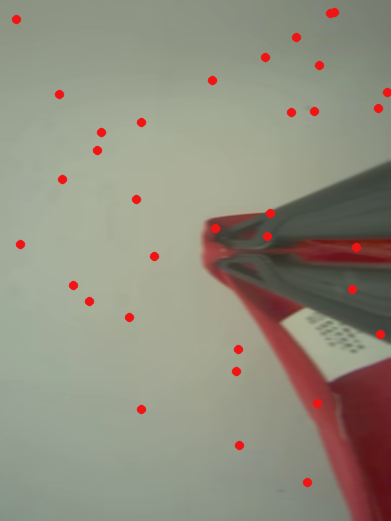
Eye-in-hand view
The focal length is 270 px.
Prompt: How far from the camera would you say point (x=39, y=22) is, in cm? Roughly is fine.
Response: About 36cm

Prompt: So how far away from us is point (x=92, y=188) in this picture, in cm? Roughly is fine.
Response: About 40cm

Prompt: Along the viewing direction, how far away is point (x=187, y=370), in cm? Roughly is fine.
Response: About 42cm

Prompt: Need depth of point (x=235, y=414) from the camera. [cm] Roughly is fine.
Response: About 42cm

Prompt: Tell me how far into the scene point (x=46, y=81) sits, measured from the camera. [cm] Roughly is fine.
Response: About 37cm

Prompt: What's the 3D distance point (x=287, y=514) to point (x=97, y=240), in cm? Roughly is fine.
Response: About 53cm

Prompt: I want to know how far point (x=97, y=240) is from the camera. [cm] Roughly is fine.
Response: About 40cm

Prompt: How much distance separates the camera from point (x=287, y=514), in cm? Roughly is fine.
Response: About 43cm

